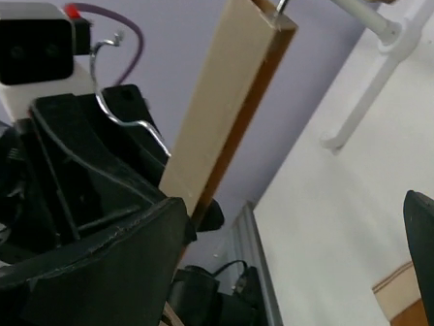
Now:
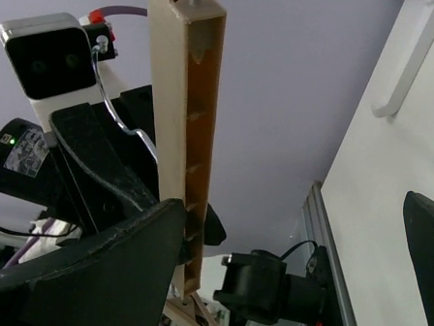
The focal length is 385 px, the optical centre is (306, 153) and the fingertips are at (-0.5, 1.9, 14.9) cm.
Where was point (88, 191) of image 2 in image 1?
[64, 181]
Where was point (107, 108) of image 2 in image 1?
[97, 100]
